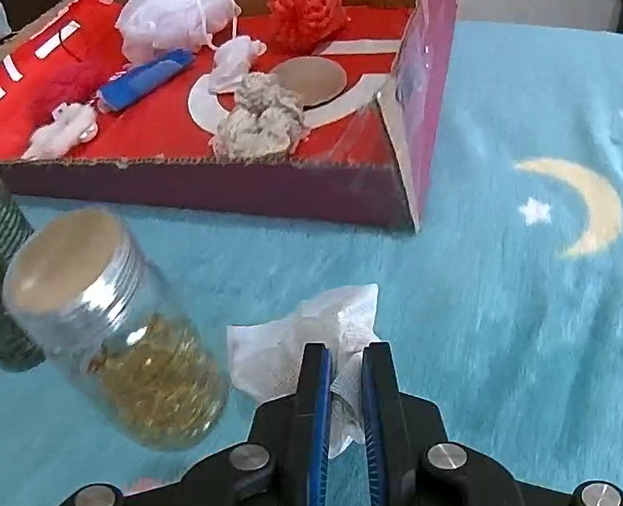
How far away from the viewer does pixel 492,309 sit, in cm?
Estimated at 17.3 cm.

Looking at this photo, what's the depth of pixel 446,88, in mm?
284 mm or so.

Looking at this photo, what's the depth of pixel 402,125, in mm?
171 mm, roughly.

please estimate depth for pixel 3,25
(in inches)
45.4 in, roughly.

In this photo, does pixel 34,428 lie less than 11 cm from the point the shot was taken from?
No.

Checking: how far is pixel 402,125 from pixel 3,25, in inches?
The distance is about 59.1 in.

